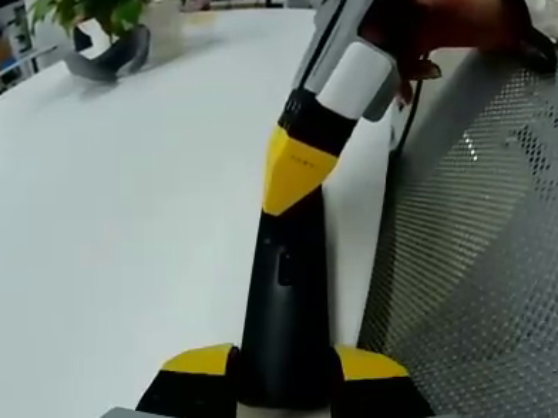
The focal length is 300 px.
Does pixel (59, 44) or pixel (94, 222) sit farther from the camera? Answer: pixel (59, 44)
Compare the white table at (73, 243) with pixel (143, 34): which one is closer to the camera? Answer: white table at (73, 243)
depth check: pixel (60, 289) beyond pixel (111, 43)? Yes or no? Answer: no
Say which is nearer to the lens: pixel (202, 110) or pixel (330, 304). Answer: pixel (330, 304)
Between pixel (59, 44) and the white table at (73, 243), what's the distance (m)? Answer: 2.998
